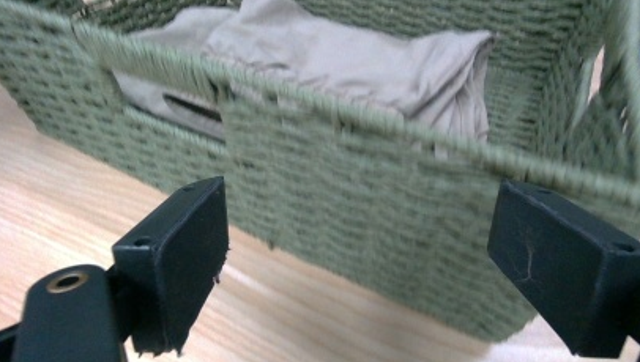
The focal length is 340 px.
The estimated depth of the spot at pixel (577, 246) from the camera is 7 centimeters.
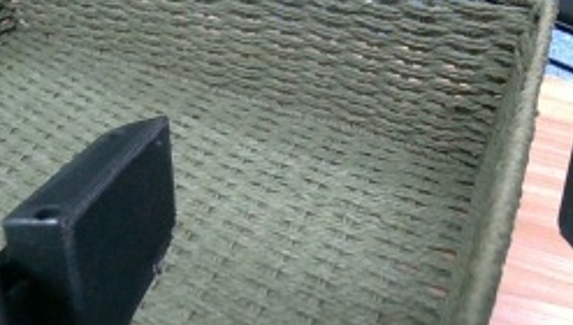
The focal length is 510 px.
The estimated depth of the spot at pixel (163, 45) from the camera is 35 centimeters.
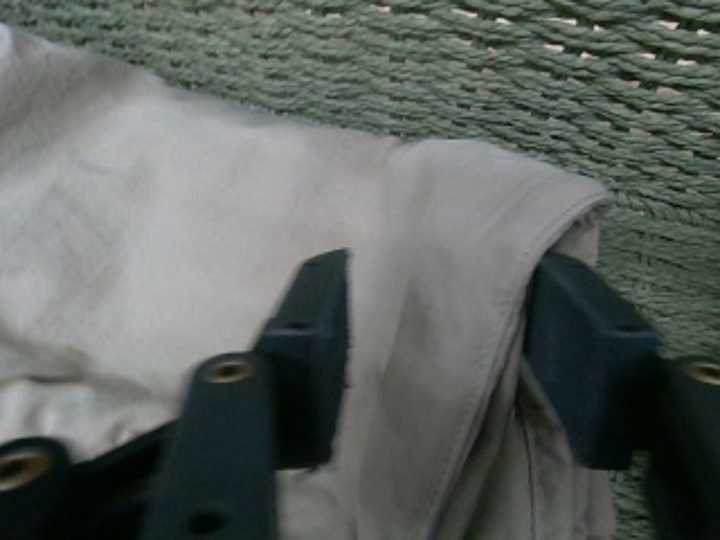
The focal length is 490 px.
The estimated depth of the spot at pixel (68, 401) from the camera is 13 centimeters.
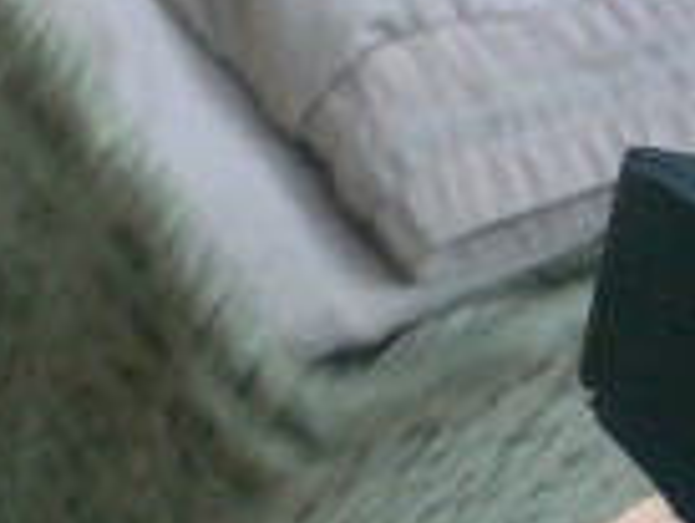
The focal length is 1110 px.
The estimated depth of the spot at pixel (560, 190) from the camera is 27 centimeters.
